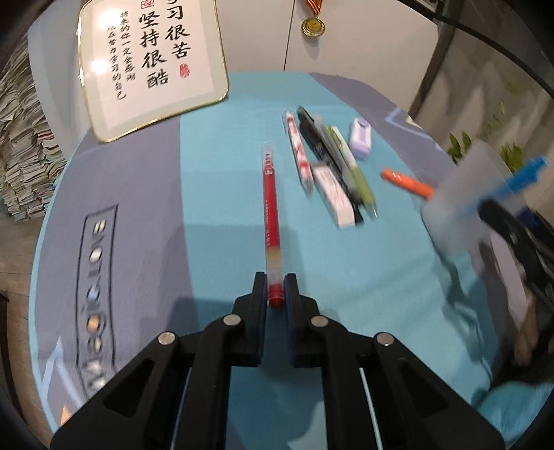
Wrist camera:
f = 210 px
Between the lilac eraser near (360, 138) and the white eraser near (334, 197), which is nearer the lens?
The white eraser.

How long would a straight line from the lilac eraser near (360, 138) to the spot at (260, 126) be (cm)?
About 11.3 centimetres.

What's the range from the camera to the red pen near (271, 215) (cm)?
About 14.9 centimetres.

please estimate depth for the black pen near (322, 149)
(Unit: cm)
About 19.6 centimetres.

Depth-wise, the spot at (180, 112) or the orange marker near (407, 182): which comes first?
The orange marker near (407, 182).

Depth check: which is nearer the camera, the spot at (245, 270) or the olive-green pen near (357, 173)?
The spot at (245, 270).

